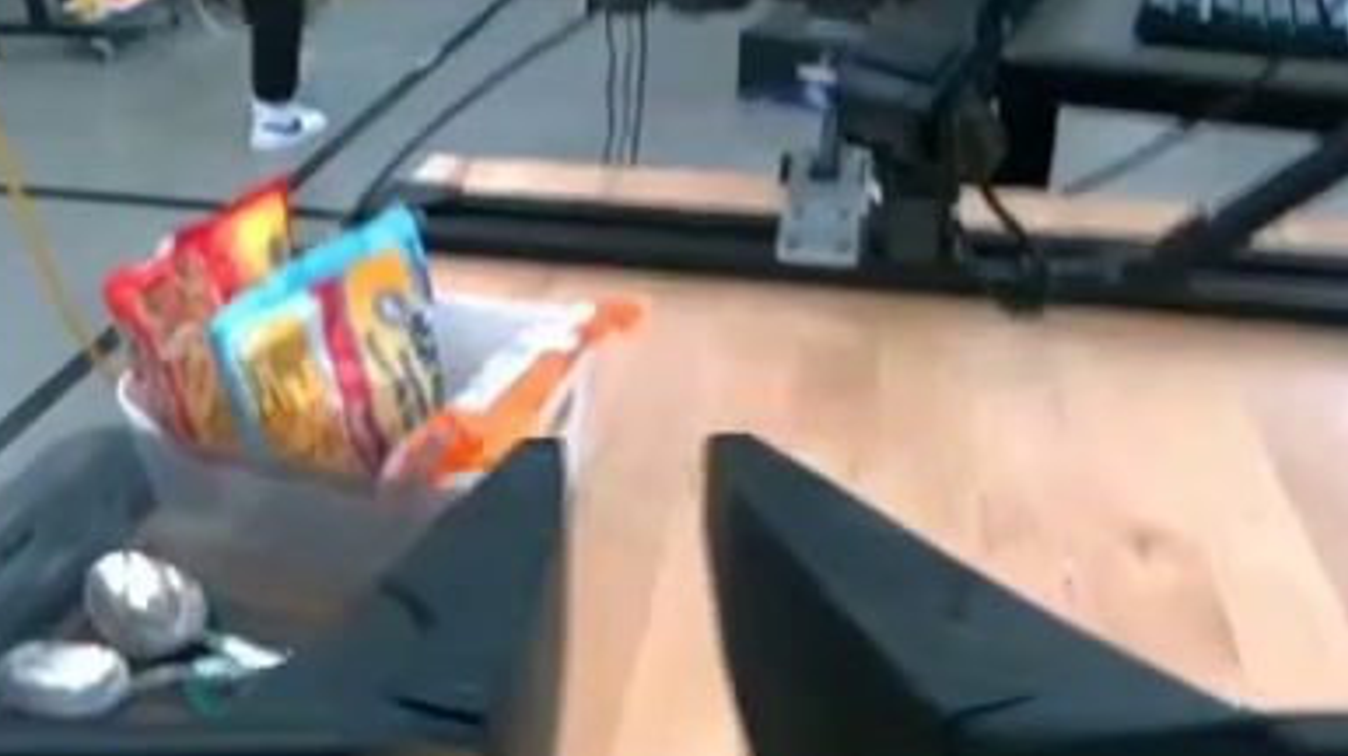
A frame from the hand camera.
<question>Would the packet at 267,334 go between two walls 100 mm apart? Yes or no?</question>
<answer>yes</answer>
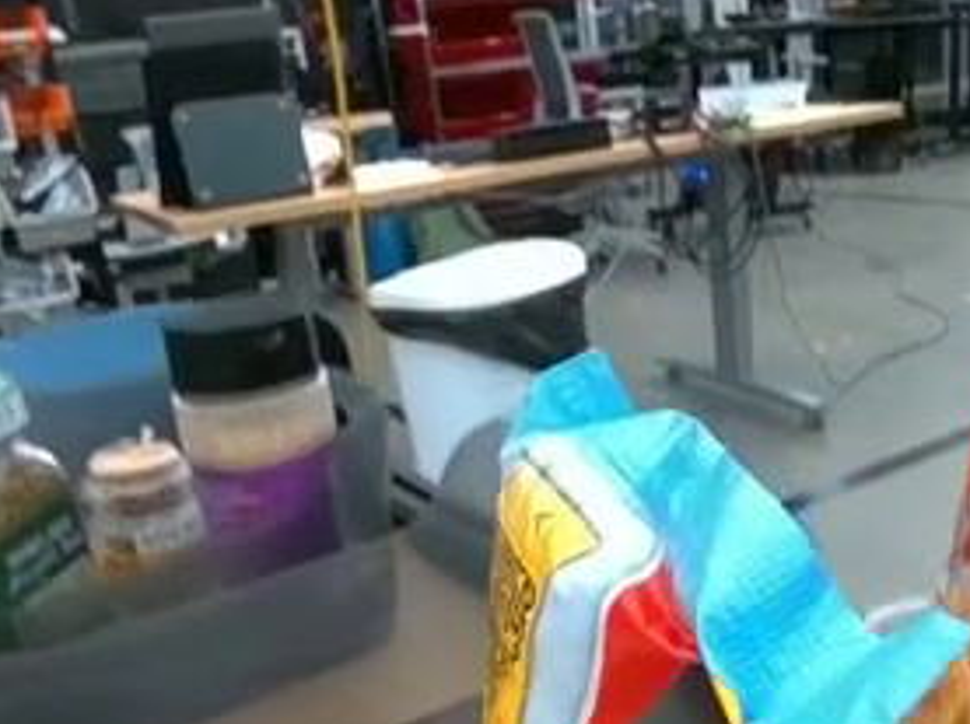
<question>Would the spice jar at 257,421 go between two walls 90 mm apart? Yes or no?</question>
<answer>yes</answer>
